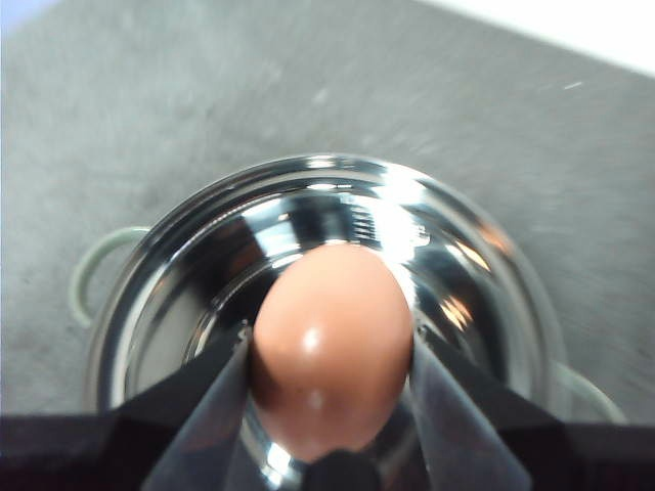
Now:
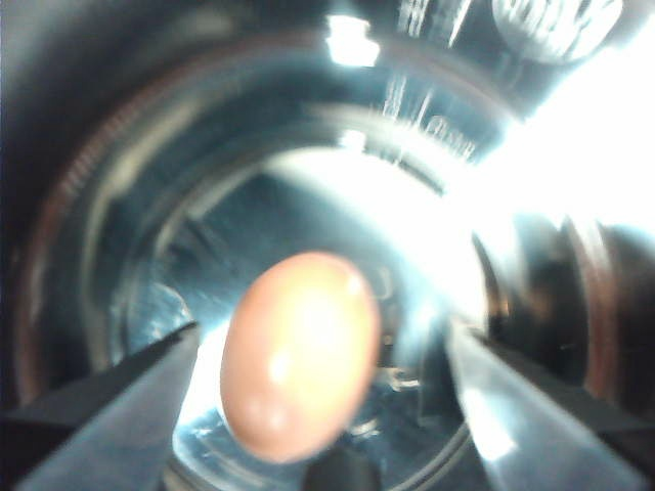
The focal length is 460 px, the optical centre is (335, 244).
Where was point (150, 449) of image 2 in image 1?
on the gripper
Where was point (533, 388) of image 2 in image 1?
on the gripper
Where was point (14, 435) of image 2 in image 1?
on the gripper
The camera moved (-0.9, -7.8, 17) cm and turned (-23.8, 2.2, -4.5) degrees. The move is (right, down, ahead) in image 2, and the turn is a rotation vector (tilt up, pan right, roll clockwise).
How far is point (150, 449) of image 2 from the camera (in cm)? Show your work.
Same point in image 1: it moves with the camera, so can't triangulate
Depth by eye ≈ 9.4 cm
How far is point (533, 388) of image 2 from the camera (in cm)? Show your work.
Same point in image 1: it moves with the camera, so can't triangulate
Depth by eye ≈ 9.4 cm
